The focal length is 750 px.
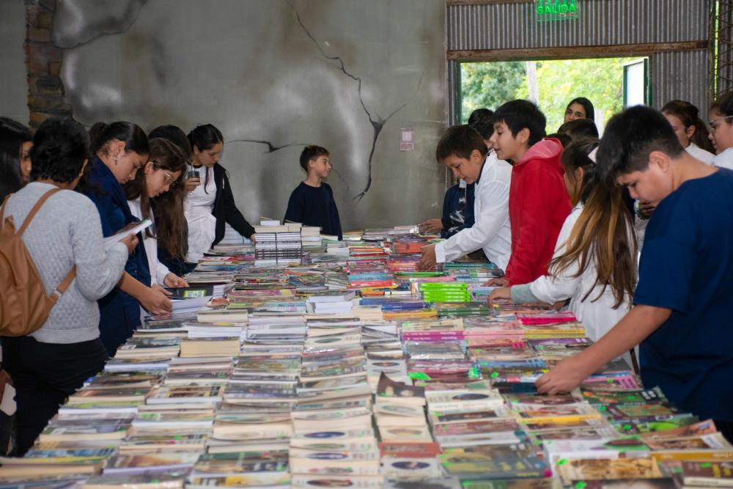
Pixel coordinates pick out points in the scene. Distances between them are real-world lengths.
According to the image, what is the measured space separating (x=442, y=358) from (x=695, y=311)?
74cm

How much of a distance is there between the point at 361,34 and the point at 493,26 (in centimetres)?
135

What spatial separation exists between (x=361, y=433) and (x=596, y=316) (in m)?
1.31

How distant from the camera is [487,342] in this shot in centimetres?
250

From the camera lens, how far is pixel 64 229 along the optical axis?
2.38m

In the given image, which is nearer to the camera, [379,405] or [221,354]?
[379,405]

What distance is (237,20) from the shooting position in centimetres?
780

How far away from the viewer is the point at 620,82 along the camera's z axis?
664 inches

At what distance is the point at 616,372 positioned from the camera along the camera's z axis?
2.14 meters

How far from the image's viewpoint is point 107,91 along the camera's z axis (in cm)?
788

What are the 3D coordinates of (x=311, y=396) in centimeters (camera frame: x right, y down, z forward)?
(-14, 40, 199)

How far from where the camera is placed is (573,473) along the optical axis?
1.52m

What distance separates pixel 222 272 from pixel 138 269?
949mm

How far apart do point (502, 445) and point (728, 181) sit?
857mm

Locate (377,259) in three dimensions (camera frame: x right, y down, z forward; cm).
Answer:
(7, 9, 448)

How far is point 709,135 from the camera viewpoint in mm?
4891

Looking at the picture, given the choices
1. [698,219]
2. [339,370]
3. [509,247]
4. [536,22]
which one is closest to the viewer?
[698,219]

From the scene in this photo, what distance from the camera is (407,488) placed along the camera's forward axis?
1479mm

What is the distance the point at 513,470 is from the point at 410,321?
4.16ft

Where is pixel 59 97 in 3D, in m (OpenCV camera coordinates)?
(-3.22, -1.54, 7.87)

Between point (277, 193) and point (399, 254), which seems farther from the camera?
point (277, 193)

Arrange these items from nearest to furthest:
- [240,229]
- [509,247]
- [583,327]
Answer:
[583,327] < [509,247] < [240,229]

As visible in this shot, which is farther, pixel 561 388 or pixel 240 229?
pixel 240 229
